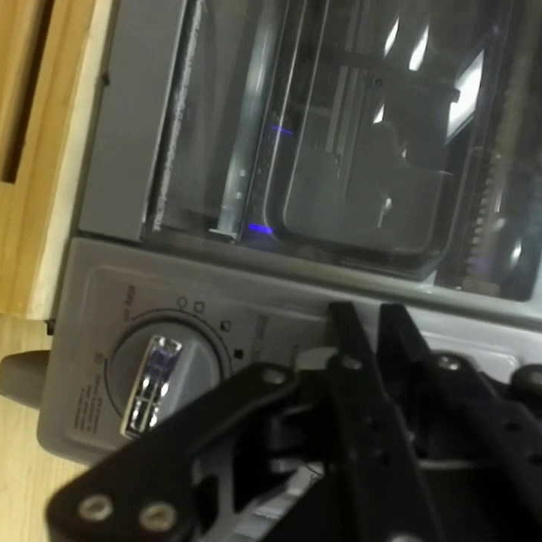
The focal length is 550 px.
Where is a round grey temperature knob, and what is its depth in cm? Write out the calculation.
Location: (163, 371)
Edge pixels: (110, 399), (205, 337)
Apparent size = √((205 − 110)² + (399 − 337)²) = 113 px
Real size ≈ 3.7 cm
Depth = focal length × real size ÷ apparent size = 550 × 3.7 ÷ 113 = 18.0 cm
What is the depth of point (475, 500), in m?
0.088
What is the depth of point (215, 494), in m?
0.100
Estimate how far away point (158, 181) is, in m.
0.180
